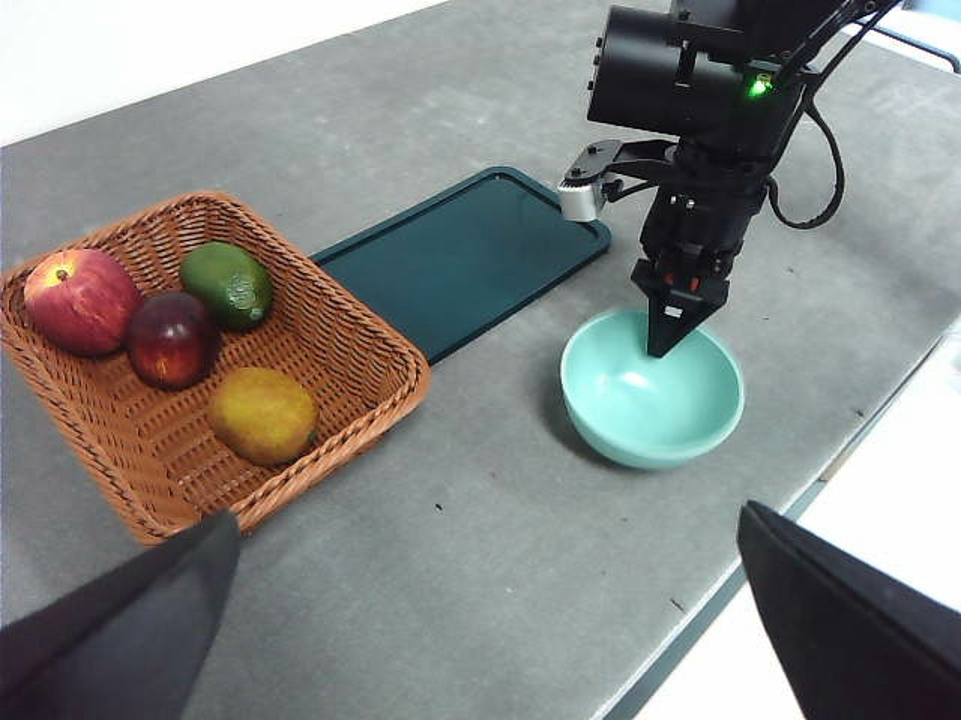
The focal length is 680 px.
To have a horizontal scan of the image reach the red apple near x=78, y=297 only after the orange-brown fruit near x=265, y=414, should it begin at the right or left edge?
right

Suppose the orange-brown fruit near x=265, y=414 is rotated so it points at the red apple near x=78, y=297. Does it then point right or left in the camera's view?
left

